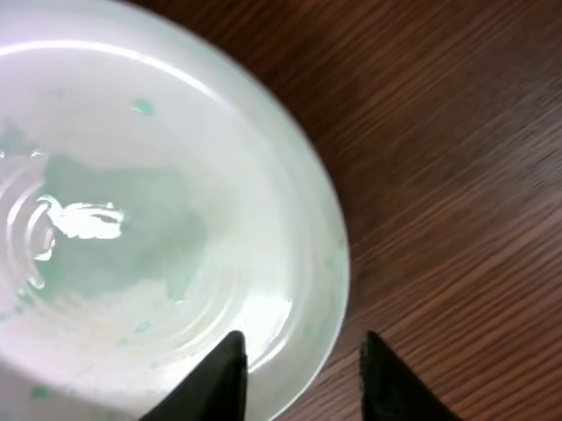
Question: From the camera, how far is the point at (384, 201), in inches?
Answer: 5.9 in

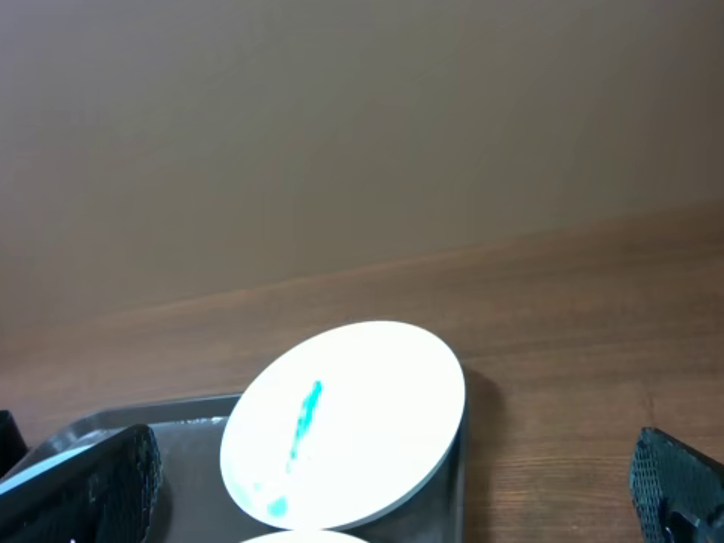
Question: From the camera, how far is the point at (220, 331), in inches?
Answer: 24.2 in

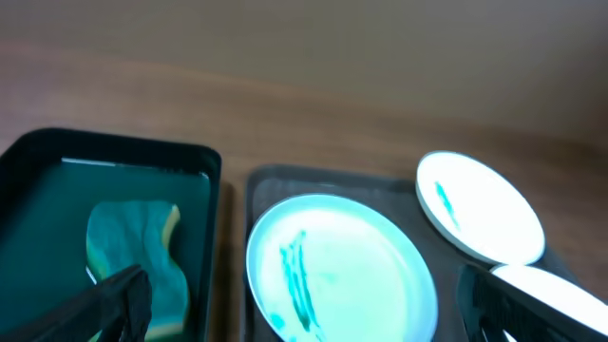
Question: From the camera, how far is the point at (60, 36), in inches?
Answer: 19.2 in

